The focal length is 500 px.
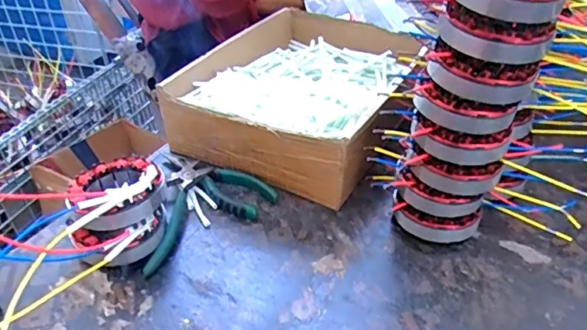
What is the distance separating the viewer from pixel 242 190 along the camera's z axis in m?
0.555

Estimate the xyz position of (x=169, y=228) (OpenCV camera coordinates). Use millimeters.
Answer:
(-121, 63, 492)

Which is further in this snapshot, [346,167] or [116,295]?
[346,167]

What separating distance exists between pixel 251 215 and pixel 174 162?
0.126 metres

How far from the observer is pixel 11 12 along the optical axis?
54.56 inches

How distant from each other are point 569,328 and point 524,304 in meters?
0.038

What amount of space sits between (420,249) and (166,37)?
74.9 cm

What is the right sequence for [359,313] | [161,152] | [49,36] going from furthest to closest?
1. [49,36]
2. [161,152]
3. [359,313]

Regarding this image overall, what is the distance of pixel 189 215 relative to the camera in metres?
0.526

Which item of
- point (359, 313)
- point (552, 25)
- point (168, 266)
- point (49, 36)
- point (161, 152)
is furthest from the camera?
point (49, 36)

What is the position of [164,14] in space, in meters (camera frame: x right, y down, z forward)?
(-0.265, -0.310, 1.027)

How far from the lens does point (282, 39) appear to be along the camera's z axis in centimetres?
74.5

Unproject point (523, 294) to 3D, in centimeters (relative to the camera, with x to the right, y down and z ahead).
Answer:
(20.6, 11.6, 44.6)

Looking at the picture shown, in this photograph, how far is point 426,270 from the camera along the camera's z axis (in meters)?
0.468

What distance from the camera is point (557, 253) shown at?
48.4cm

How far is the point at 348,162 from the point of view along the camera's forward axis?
51.5cm

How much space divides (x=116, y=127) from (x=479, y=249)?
919 mm

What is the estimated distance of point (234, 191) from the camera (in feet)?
1.809

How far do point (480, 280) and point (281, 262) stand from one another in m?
0.185

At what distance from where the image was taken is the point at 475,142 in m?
0.423

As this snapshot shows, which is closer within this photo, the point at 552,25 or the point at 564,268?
the point at 552,25

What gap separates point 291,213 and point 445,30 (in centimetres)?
24.2

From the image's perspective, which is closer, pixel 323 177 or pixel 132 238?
pixel 132 238
